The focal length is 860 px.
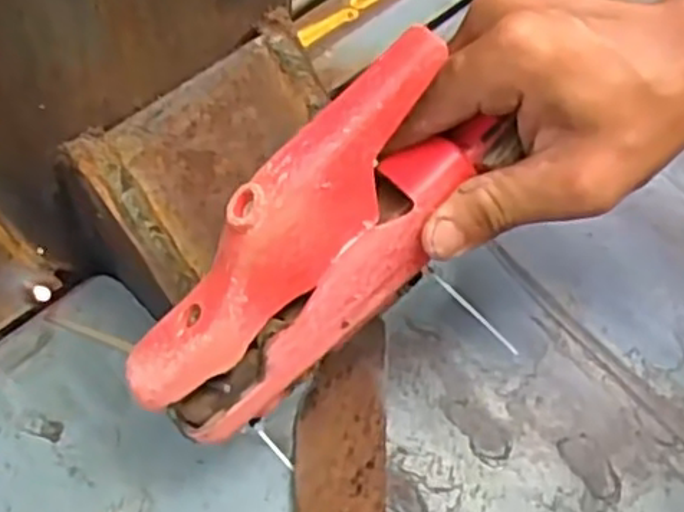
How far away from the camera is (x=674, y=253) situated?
0.42 metres

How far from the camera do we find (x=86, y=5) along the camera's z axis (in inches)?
10.96

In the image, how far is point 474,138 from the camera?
0.31 meters

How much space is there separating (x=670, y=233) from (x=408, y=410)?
0.16 metres

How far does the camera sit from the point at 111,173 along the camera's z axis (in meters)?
0.33

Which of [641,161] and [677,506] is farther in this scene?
[677,506]

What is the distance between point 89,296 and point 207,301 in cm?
12.1

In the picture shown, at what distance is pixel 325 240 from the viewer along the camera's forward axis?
0.958 feet

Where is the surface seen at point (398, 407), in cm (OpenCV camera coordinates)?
(2.5, 6.6, 37.7)

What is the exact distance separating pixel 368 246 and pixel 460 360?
0.11 metres

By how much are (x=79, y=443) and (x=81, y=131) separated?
0.430 feet

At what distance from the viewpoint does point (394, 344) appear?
390 millimetres

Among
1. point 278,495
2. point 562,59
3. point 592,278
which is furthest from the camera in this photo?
point 592,278

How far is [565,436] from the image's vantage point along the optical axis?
375 mm

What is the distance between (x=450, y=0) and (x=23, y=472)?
322mm

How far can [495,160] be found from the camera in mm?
310

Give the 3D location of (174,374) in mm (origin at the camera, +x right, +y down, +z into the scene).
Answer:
(-56, 40, 290)

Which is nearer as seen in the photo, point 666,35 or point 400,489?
point 666,35

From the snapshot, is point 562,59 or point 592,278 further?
point 592,278

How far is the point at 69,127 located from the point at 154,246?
0.06m

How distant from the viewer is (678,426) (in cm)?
38.0

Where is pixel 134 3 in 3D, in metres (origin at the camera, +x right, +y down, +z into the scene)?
(-0.071, -0.087, 0.294)

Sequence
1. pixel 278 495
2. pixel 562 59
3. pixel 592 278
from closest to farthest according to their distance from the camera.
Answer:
1. pixel 562 59
2. pixel 278 495
3. pixel 592 278
